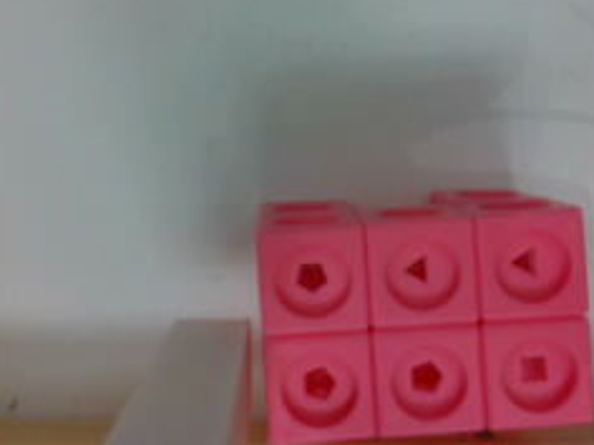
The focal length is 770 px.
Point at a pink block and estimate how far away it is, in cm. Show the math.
Location: (537, 363)
Opposite edges: (484, 377), (589, 369)
Span in pixels = sqrt((589 - 484)^2 + (377 - 369)^2) = 105 px
Actual span: about 1.9 cm
Distance = focal length * actual span / span in pixels = 770 * 1.9 / 105 = 13.9 cm
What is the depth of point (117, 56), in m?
0.17
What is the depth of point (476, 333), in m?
0.14
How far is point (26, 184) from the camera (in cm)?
17.3
